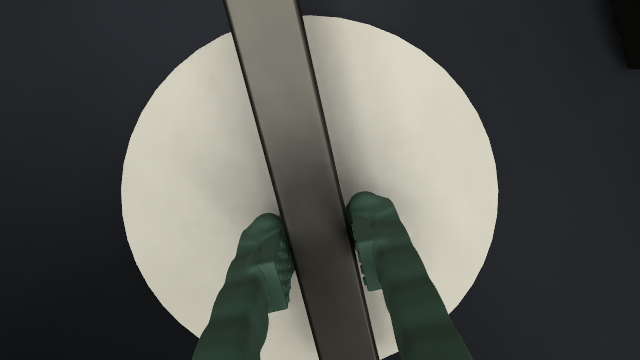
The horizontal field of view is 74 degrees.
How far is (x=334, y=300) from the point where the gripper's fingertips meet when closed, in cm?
2.6

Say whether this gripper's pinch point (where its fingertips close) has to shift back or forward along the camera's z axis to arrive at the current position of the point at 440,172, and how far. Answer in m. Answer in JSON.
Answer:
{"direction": "forward", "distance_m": 0.023}

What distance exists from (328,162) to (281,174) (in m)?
0.017

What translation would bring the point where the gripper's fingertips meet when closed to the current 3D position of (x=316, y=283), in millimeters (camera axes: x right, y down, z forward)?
(-2, 18, -9)

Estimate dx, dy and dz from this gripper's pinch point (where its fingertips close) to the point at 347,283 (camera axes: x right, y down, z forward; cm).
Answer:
(1.0, 1.8, -0.9)

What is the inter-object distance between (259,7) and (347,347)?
13.0cm

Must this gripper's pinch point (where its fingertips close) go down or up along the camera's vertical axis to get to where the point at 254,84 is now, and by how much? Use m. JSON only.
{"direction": "up", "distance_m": 0.054}

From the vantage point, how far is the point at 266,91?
144 millimetres

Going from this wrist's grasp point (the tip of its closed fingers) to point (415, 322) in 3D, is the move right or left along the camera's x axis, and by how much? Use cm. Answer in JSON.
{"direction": "right", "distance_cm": 2.1}

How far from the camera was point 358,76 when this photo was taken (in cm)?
18.4

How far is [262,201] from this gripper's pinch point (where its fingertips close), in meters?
0.039

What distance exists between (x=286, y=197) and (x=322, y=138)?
25 mm

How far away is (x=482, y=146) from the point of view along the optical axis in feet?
0.644

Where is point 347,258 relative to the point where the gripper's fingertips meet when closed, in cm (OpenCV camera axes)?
(1.0, 0.8, -1.2)

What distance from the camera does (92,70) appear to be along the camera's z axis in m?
0.196

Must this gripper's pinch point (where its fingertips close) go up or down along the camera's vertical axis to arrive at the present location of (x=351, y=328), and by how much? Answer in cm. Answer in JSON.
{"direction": "down", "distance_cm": 3.7}

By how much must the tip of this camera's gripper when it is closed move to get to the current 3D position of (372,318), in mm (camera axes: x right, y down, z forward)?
(26, 48, 43)

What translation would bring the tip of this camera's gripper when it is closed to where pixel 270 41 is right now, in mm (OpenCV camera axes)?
(-16, -67, -32)

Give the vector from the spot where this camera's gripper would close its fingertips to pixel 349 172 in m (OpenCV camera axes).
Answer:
(0.013, -0.025, 0.022)

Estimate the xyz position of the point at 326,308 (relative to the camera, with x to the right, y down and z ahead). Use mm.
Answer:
(3, 50, 166)
